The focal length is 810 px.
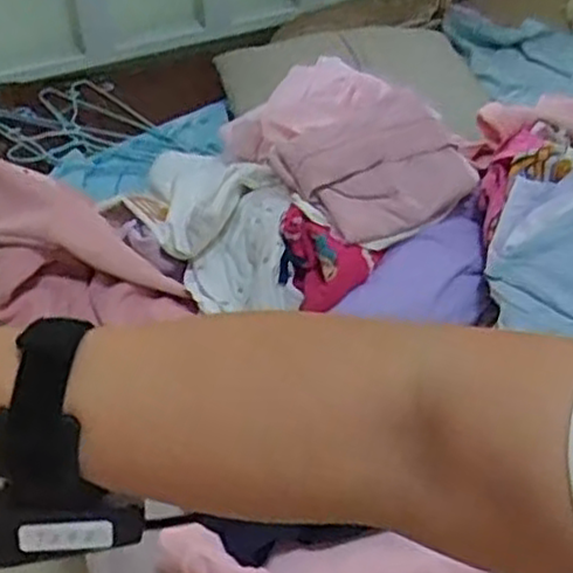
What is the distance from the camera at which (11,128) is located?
129.2 centimetres

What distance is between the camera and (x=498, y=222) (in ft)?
2.91

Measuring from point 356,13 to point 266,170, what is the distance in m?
0.78

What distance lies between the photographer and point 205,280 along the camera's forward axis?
0.95 m

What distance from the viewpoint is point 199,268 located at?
95.3cm

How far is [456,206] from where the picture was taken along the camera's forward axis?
2.986ft

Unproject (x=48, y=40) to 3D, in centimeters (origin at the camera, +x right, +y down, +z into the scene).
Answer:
(-40.3, -41.8, 138.0)

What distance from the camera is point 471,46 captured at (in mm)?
1409

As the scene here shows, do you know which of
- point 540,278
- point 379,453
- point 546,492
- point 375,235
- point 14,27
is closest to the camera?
point 546,492

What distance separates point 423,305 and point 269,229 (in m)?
0.19

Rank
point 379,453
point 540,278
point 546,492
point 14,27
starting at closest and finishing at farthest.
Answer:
1. point 546,492
2. point 379,453
3. point 540,278
4. point 14,27

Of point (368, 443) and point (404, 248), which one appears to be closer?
point (368, 443)

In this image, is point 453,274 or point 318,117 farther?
point 318,117

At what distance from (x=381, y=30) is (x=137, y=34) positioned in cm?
46.6

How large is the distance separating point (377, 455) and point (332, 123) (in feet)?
2.43

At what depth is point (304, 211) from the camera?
88.0cm

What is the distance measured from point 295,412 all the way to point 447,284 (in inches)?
23.92

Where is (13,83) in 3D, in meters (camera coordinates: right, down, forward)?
(-0.461, -0.343, 1.379)

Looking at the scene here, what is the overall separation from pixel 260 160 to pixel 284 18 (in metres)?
0.55

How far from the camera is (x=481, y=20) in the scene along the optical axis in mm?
1466

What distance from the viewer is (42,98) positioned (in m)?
1.38

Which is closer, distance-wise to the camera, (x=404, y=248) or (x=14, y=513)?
(x=14, y=513)

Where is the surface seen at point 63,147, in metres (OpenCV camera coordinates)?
(-0.340, -0.212, 1.246)
